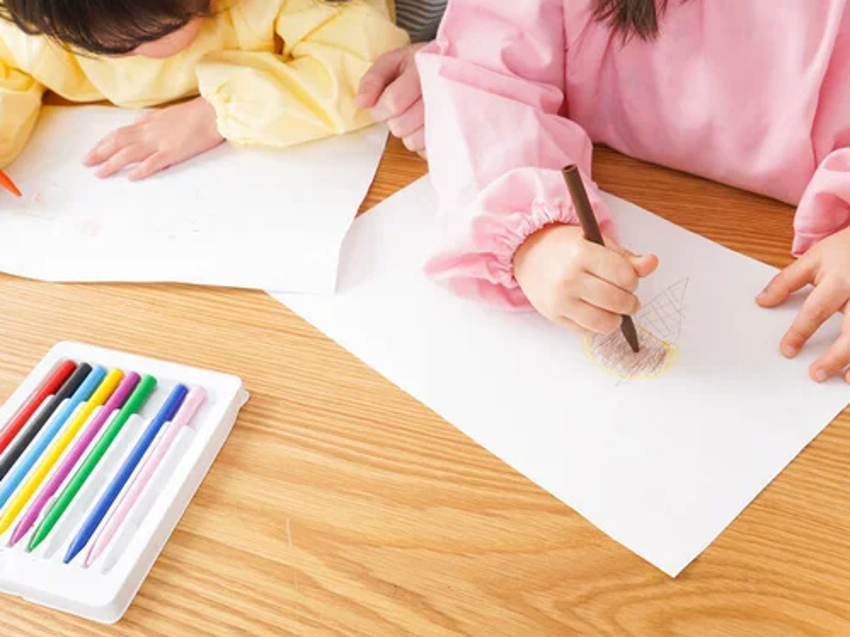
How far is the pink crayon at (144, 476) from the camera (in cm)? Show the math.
Endpoints: (202, 387), (85, 568)
Actual size ≈ 11.9 cm
Size in the image = √((202 − 85)² + (568 − 387)²) = 216 px
Focal length ≈ 880 px
Depth = focal length × actual size / size in the image = 880 × 11.9 / 216 = 48.5 cm
